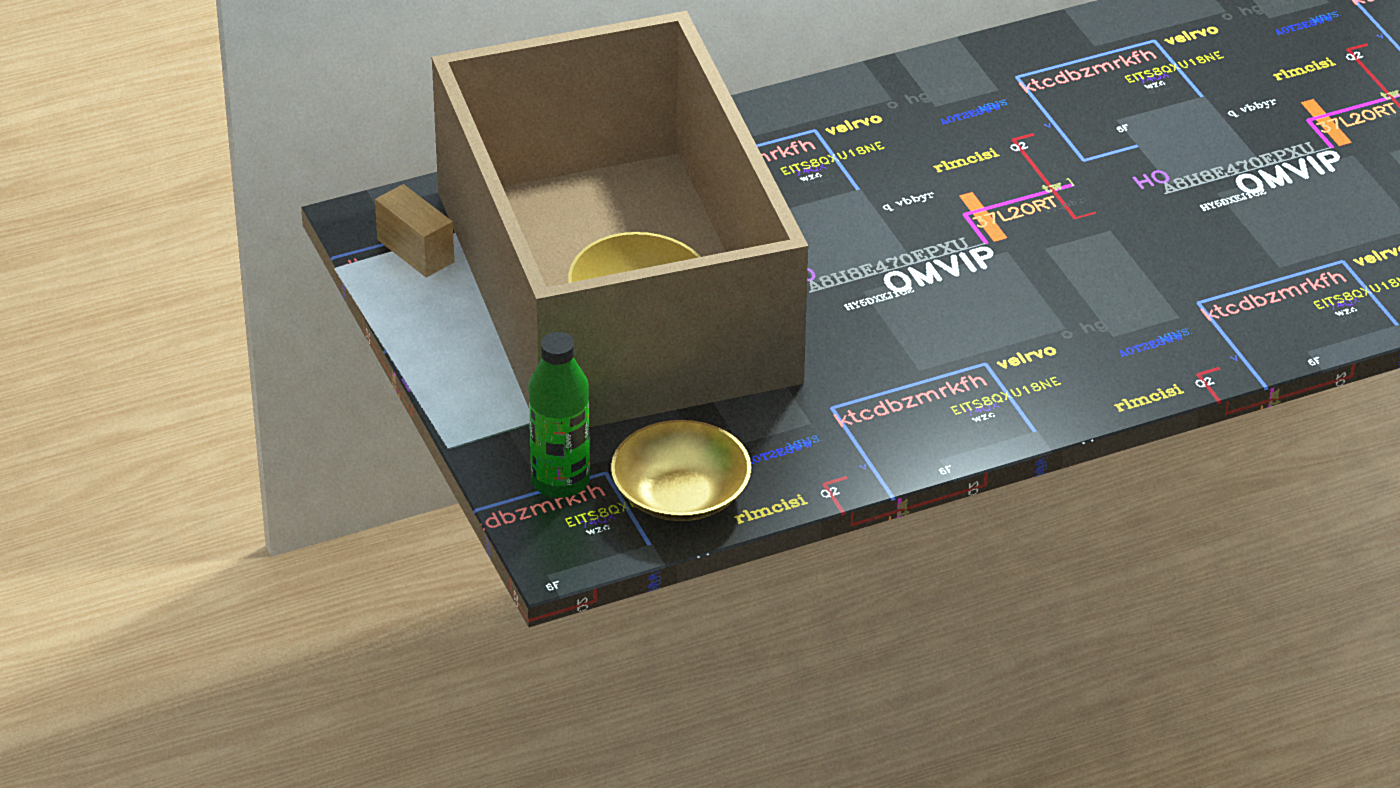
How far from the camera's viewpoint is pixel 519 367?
3809 millimetres

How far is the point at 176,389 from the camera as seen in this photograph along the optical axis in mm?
4811

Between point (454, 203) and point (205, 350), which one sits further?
point (205, 350)

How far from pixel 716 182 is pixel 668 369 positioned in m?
0.27

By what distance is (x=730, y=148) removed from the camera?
3.88 metres

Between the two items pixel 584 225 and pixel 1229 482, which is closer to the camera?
pixel 584 225

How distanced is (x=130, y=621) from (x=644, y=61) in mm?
974

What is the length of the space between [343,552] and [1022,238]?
1002 mm

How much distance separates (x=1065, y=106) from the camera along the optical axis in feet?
13.64

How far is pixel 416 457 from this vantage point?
4593 mm

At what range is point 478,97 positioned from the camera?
3.97 meters

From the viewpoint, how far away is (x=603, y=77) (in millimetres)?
3999

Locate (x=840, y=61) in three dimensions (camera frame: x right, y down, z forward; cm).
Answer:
(15.6, -36.8, 447.5)

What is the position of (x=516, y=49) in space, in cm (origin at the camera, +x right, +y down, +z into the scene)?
(-17.9, -33.6, 394.4)

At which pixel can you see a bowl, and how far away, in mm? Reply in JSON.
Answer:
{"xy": [681, 469], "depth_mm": 3739}

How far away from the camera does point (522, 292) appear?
372.2cm

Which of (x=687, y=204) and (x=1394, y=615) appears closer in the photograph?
(x=687, y=204)

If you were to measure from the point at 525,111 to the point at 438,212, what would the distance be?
14.4cm

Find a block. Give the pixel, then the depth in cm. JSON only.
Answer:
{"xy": [414, 230], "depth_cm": 392.0}
